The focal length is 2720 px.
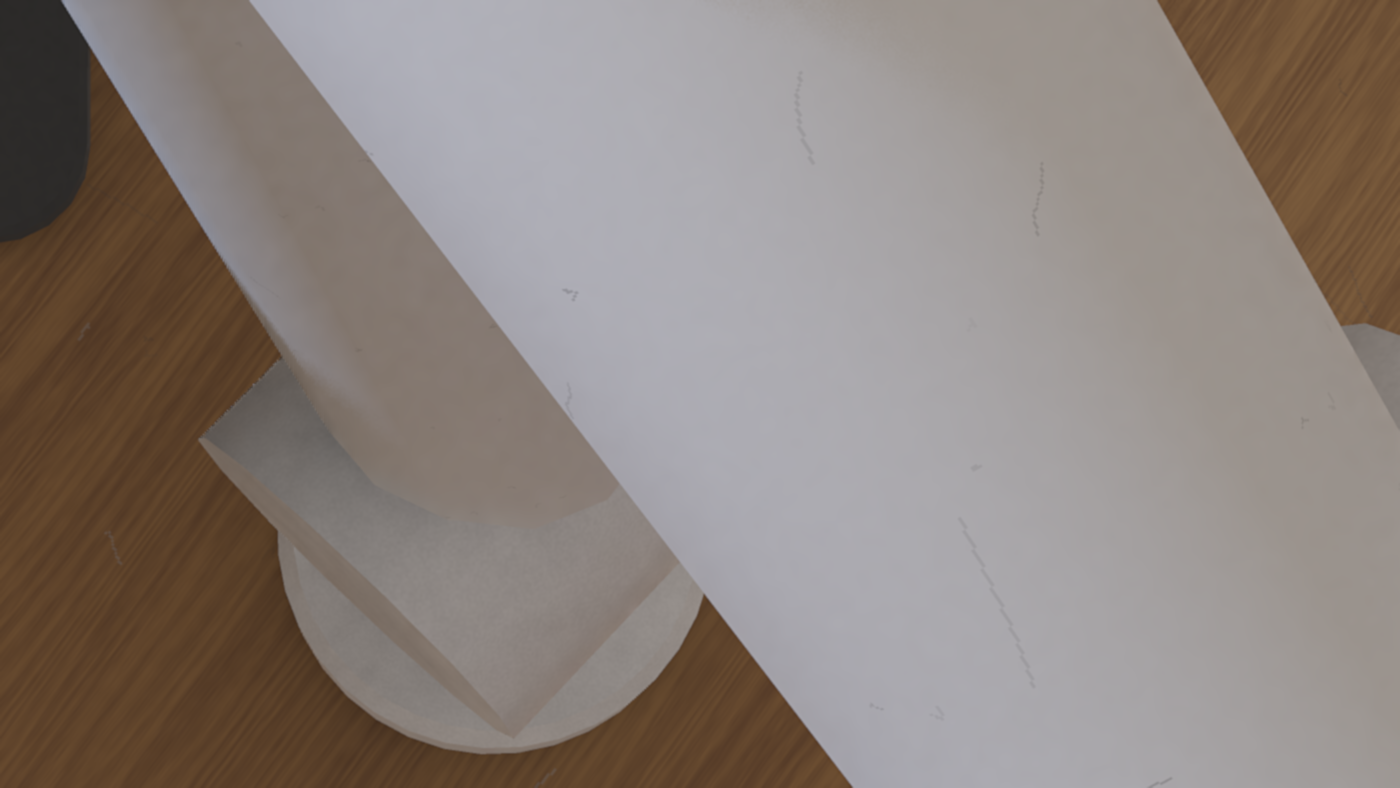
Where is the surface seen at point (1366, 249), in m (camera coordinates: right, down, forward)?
(0.184, -0.040, 0.749)

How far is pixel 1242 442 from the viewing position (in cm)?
22.9

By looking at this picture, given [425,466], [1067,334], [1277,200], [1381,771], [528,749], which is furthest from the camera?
[1277,200]

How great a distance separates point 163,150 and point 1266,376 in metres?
0.18

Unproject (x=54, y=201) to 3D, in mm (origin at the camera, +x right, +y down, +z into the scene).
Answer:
(-168, -50, 706)

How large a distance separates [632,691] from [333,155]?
0.36 m

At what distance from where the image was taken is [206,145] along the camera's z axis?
13.32 inches

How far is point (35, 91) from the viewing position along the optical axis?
0.71m

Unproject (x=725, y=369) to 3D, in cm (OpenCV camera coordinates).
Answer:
(0.2, -0.2, 21.6)

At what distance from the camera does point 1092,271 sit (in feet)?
0.71

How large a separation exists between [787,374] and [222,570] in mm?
507

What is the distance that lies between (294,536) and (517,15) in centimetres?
34.4

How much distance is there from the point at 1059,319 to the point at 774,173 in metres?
0.03

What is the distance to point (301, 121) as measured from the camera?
325 millimetres

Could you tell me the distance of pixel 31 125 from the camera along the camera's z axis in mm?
709

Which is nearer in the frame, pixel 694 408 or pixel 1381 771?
pixel 694 408

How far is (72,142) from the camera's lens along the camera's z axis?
0.71 meters

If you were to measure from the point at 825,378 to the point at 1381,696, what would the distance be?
0.07 meters

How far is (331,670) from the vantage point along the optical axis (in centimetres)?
66.9

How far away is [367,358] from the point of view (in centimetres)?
40.3

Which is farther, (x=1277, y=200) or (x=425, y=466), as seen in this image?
(x=1277, y=200)

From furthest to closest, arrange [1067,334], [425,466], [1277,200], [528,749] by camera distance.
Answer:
[1277,200]
[528,749]
[425,466]
[1067,334]

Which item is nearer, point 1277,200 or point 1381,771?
point 1381,771
